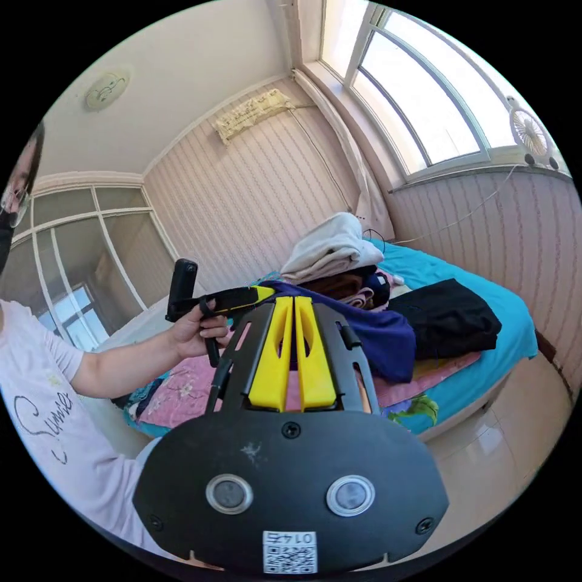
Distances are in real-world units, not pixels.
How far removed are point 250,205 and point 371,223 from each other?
1.407 meters

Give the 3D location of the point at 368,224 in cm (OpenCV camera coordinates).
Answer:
(79.0, -75.2, 157.9)

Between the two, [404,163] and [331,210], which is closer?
[404,163]

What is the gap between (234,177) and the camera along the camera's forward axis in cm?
171.3

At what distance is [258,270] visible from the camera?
2164 millimetres

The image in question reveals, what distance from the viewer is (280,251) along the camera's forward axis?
2.048 meters

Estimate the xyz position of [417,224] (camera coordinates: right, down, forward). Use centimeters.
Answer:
(107.5, -62.5, 114.7)

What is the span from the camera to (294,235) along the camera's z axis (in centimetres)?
195.6

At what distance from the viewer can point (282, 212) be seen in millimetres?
1861

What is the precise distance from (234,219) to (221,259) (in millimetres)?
563

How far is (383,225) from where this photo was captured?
152.3 cm

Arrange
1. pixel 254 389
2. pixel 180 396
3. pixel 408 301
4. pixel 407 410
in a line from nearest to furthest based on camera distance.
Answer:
pixel 254 389 → pixel 407 410 → pixel 408 301 → pixel 180 396

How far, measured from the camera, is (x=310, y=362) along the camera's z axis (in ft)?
0.236

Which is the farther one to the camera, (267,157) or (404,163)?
(267,157)

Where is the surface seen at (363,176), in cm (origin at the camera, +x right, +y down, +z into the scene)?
(70.3, -119.5, 134.9)

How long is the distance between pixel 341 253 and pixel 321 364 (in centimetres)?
50.7

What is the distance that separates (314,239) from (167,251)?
2.545 m

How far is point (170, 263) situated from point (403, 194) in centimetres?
304.8

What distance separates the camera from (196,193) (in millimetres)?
1795

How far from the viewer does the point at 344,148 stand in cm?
131.8

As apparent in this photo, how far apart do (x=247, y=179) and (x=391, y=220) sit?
5.660 feet

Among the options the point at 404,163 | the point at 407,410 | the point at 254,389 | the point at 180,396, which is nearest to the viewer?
the point at 254,389

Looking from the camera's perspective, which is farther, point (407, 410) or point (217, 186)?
point (217, 186)
